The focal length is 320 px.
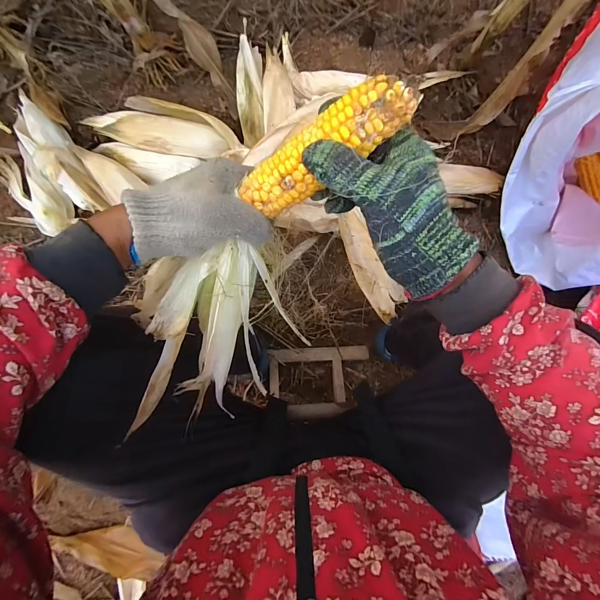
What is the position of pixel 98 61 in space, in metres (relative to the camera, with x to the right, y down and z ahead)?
(-0.413, -0.490, 0.661)

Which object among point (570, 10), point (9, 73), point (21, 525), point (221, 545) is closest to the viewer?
point (21, 525)

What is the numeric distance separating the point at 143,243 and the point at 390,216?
0.18m

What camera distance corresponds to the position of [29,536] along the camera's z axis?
0.715 ft

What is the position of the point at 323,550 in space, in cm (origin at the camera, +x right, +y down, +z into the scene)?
(1.6, 17.4, 22.5)

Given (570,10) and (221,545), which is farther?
(570,10)

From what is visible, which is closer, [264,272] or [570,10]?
[264,272]

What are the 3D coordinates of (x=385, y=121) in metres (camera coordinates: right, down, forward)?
(0.055, -0.115, 0.207)

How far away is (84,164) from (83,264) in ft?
1.75

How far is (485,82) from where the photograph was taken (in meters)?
0.66

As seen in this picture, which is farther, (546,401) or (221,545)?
(221,545)

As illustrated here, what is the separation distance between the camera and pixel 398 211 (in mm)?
212

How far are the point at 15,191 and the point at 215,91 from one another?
45.3 cm

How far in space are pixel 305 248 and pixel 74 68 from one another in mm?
587

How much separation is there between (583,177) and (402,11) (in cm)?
51.5

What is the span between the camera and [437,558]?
0.23 m

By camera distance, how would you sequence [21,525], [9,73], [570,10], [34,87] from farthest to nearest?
[9,73] → [34,87] → [570,10] → [21,525]

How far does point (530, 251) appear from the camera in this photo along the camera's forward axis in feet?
2.31

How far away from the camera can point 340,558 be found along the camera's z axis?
21.8 centimetres

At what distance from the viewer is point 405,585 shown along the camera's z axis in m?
0.22

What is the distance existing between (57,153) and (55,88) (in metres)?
0.15

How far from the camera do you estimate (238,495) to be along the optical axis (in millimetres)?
305

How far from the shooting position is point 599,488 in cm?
21.0
